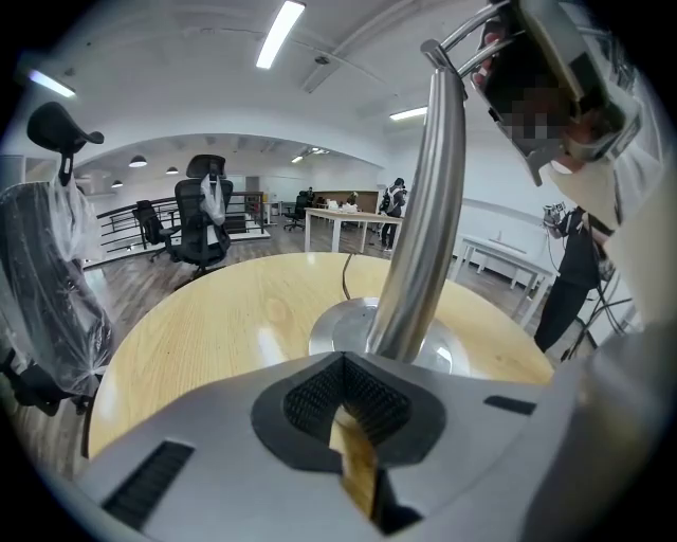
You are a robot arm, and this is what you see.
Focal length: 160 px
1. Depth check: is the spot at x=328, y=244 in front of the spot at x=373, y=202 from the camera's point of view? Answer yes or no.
yes
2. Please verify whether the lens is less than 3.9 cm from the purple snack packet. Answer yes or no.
The camera can't see the purple snack packet from here.
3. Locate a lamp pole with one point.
x=418, y=233
